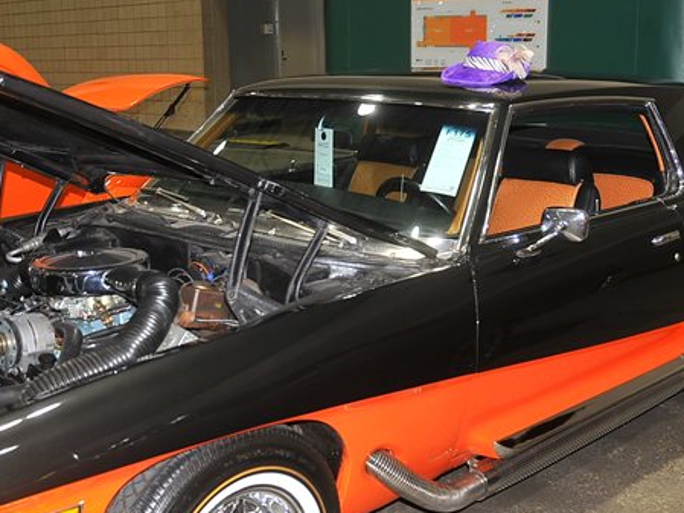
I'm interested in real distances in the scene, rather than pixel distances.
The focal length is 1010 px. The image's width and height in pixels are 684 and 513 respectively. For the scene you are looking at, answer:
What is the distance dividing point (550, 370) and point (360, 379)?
37.2 inches

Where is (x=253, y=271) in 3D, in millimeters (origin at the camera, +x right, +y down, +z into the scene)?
(-290, 50, 3313)

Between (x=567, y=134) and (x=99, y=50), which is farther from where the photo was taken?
(x=99, y=50)

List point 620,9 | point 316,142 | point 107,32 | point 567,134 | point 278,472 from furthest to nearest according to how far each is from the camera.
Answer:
1. point 107,32
2. point 620,9
3. point 567,134
4. point 316,142
5. point 278,472

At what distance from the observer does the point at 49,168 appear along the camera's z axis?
3417 millimetres

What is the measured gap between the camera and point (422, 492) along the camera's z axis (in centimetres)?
292

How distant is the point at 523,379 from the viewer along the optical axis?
3382 mm

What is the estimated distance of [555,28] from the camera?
978 centimetres

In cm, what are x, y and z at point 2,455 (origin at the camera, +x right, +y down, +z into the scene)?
(-74, 44, 214)

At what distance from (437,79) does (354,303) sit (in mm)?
1271

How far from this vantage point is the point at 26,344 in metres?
2.91

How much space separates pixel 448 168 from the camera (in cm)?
338

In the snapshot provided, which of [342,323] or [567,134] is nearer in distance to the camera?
[342,323]

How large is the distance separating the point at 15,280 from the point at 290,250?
38.5 inches

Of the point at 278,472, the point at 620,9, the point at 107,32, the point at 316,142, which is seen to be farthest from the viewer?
the point at 107,32

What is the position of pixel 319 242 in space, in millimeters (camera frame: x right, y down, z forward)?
(-72, -41, 3133)

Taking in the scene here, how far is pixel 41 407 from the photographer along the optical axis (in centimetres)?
228

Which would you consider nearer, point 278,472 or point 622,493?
point 278,472

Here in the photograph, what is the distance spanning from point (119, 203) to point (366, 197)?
1.06 metres

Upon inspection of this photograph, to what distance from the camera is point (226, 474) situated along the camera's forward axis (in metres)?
2.47

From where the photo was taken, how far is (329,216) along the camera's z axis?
3249mm

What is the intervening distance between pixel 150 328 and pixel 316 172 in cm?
113

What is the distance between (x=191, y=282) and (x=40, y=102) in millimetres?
856
